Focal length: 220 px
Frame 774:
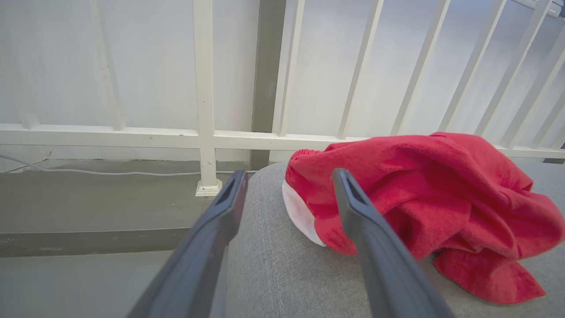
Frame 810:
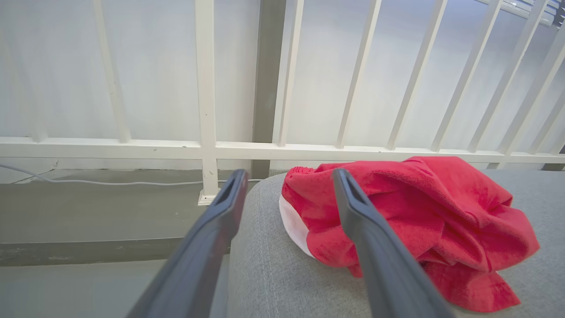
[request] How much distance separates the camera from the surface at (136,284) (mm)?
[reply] about 475 mm
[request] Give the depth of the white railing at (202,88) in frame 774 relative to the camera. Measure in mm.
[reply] about 498 mm
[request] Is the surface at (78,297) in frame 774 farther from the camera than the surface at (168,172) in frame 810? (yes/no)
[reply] no
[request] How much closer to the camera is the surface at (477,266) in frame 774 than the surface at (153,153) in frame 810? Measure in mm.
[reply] 409 mm
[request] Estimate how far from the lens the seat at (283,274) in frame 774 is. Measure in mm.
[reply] about 174 mm
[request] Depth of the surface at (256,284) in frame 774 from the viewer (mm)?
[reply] about 183 mm
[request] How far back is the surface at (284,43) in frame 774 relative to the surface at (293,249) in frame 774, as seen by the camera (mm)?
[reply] about 478 mm
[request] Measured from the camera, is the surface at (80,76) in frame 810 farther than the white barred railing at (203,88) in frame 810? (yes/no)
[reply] yes
